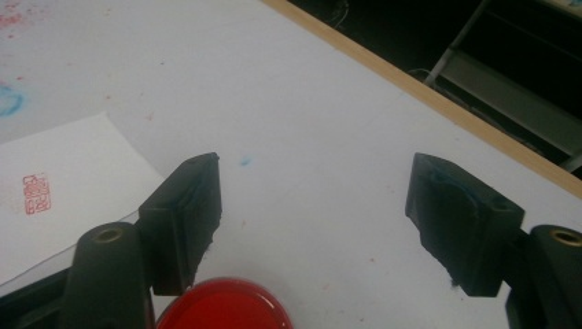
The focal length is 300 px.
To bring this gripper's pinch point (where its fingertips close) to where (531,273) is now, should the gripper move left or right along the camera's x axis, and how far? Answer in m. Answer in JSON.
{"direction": "right", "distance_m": 0.040}

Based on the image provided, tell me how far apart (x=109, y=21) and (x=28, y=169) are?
0.22m

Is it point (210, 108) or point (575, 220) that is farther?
point (575, 220)

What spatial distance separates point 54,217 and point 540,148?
5.892ft

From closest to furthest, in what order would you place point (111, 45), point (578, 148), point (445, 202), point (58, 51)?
1. point (445, 202)
2. point (58, 51)
3. point (111, 45)
4. point (578, 148)

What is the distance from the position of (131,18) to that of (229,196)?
0.930 feet

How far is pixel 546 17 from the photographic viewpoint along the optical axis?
1170 millimetres

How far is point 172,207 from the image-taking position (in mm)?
68

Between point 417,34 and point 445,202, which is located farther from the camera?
point 417,34

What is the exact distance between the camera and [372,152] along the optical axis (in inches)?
12.27

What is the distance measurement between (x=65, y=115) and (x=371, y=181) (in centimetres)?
27.2

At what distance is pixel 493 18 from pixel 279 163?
58.61 inches

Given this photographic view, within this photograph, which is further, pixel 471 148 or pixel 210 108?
pixel 471 148

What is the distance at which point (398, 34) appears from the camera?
5.176ft

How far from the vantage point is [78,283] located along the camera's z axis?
5.3 cm

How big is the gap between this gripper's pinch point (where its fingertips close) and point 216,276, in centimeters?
11.8

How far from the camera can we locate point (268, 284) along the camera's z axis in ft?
0.65

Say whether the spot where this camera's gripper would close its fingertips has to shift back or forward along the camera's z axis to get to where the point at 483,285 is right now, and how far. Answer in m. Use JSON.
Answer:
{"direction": "back", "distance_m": 0.041}

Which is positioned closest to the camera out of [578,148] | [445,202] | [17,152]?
[445,202]

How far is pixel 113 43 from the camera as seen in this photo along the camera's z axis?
324 millimetres

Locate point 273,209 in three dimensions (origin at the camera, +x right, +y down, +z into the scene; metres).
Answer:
(-0.013, 0.036, 0.237)

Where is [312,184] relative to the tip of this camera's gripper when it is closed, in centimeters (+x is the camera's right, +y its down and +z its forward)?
(1.0, 1.1, 15.1)

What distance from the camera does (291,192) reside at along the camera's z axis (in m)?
0.25

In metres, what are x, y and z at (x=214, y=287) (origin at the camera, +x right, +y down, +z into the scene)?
(-0.044, 0.072, 0.173)

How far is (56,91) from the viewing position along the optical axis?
0.849 ft

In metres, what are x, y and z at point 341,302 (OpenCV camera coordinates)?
(0.034, 0.094, 0.202)

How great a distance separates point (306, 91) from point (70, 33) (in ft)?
0.86
